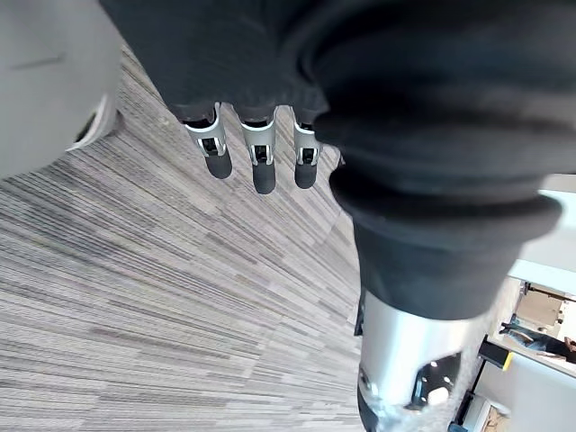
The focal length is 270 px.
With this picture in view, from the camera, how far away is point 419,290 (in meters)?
0.073

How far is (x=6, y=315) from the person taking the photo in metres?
0.464

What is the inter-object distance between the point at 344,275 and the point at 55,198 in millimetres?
980

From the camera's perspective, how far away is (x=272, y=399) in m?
1.046

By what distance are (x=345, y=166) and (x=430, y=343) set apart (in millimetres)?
61

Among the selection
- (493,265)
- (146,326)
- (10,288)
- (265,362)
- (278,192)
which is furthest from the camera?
(265,362)

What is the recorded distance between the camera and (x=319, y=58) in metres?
0.058

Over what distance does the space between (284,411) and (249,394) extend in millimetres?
272

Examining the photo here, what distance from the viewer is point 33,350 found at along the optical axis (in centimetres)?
50.4

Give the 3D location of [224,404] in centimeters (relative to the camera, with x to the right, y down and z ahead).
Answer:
(-22.8, 59.0, 88.8)

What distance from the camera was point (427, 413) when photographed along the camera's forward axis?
0.108 m

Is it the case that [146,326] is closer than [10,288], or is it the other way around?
[10,288]

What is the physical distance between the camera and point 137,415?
689mm

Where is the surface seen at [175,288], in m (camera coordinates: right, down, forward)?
(-0.292, 0.157, 0.669)

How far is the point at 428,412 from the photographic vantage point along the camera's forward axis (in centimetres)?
10.6

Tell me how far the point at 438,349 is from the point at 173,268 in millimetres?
661

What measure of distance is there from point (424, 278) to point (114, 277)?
25.65 inches

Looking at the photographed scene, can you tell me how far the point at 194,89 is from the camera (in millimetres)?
81

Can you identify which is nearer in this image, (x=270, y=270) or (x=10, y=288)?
(x=10, y=288)

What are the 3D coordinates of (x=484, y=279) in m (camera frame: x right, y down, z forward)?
(0.049, 0.014, 0.068)

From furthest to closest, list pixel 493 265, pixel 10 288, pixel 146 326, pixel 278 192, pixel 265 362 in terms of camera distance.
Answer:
1. pixel 265 362
2. pixel 278 192
3. pixel 146 326
4. pixel 10 288
5. pixel 493 265

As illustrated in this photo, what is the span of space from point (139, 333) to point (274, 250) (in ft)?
1.360
